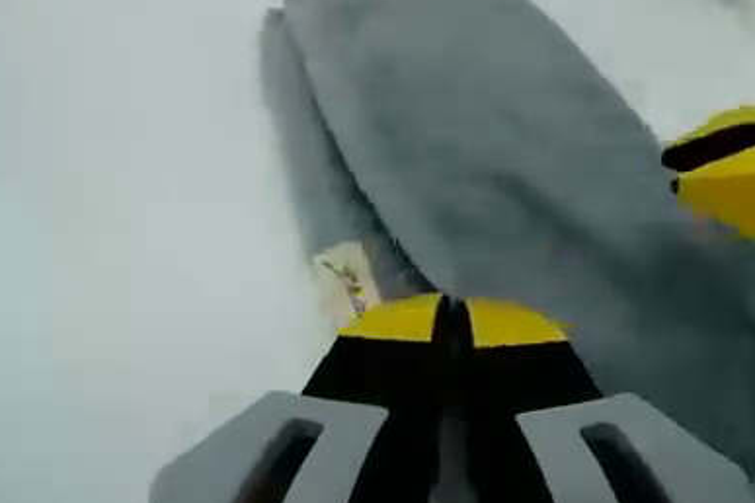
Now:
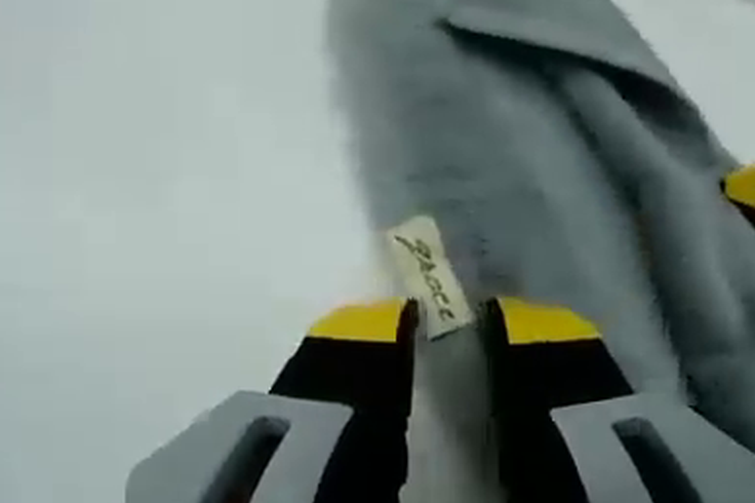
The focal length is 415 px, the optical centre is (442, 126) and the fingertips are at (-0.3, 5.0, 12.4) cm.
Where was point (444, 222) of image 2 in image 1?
[373, 244]
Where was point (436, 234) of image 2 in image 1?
[362, 259]
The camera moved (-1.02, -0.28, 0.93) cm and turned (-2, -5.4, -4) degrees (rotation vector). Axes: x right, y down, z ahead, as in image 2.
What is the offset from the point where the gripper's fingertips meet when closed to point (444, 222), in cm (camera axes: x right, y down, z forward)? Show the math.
Same point in image 1: (373, 244)
Lens distortion: too large to triangulate
Estimated depth ≈ 13.5 cm
Right of the camera = (x - centre x) × depth / focal length = (444 - 442) × 13.5 / 415 = 0.1 cm
Down from the camera = (y - centre y) × depth / focal length = (222 - 126) × 13.5 / 415 = 3.1 cm
Offset = (right, down, depth) - fingertips = (0.1, 3.1, 13.5) - (-0.3, 5.0, 12.4) = (0.4, -1.9, 1.1) cm
Would closing now pinch that exact spot? no
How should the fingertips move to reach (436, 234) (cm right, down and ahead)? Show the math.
Same point in image 1: (362, 259)
Lens distortion: too large to triangulate
Estimated depth ≈ 13.2 cm
Right of the camera ≈ -0.2 cm
Down from the camera ≈ 3.6 cm
Offset = (right, down, depth) - fingertips = (-0.2, 3.6, 13.2) - (-0.3, 5.0, 12.4) = (0.1, -1.4, 0.8) cm
Would closing now pinch that exact spot? maybe
